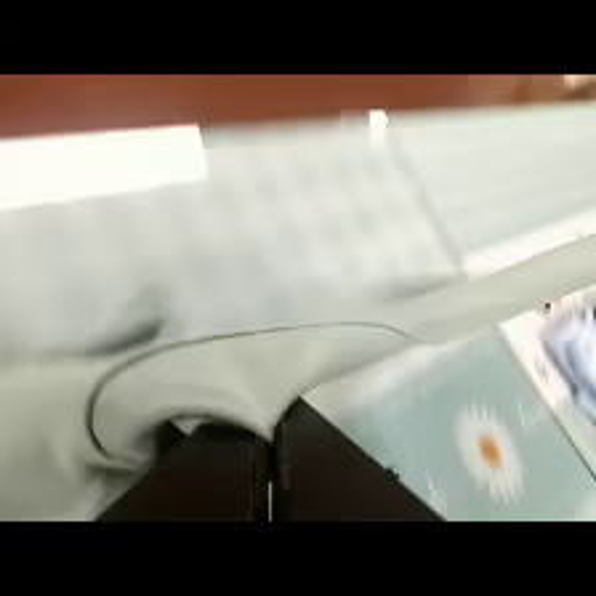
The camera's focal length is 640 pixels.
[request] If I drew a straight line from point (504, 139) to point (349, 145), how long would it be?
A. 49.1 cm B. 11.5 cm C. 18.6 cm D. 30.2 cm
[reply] A. 49.1 cm
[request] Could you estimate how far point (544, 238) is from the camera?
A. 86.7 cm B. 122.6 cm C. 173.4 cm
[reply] B. 122.6 cm
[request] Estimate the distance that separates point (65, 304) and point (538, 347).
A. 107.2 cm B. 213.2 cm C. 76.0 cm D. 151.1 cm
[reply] C. 76.0 cm
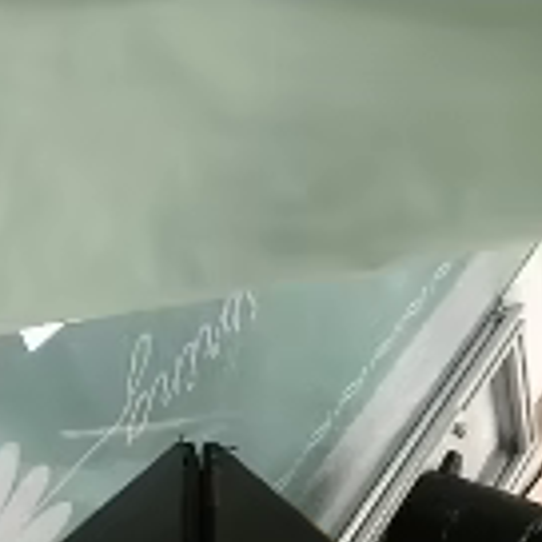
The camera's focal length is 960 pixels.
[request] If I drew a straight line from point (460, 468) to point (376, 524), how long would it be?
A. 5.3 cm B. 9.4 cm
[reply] B. 9.4 cm
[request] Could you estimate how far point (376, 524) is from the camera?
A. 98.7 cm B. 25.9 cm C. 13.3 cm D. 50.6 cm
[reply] D. 50.6 cm
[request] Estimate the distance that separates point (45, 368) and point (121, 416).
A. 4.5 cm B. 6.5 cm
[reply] A. 4.5 cm
